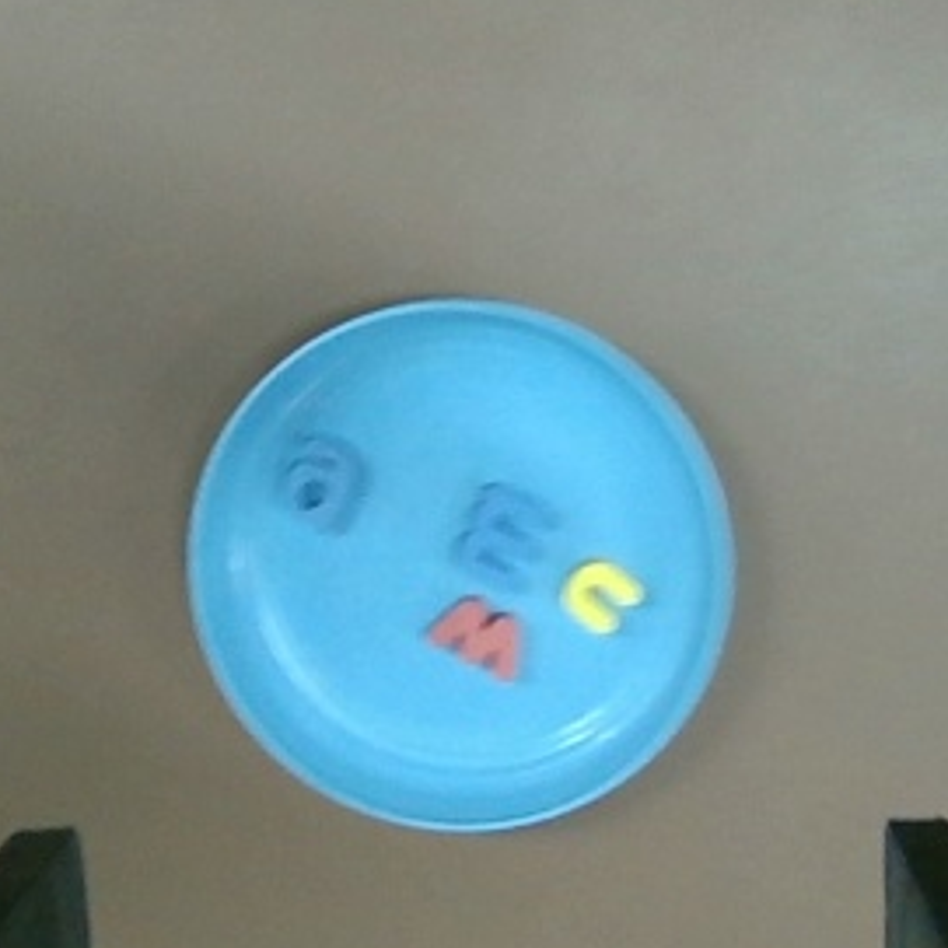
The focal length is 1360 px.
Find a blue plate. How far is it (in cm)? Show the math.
Pixel: (467, 536)
Edge pixels: (190, 566), (732, 566)
Apparent span = 732 − 190 = 542 px
Physical span ≈ 20.0 cm
Depth = focal length × physical span ÷ apparent span = 1360 × 20.0 ÷ 542 = 50.2 cm
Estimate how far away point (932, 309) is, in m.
0.498
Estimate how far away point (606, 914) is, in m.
0.525
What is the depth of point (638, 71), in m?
0.498
